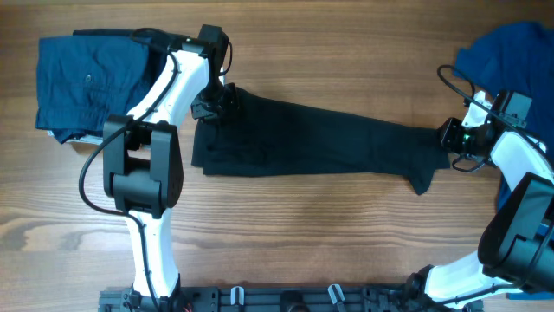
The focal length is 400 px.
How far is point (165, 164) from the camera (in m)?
0.515
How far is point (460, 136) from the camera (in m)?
0.803
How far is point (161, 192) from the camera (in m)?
0.529
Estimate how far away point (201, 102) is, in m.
0.793
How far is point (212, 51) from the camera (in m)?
0.669
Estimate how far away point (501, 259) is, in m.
0.464
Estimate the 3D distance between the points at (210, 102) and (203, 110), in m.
0.047
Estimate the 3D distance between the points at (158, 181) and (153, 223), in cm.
7.9
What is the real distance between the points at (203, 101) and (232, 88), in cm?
8.3
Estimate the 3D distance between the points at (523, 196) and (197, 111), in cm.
60.1
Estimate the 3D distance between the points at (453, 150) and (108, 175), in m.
0.662
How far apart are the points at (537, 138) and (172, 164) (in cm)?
57.2
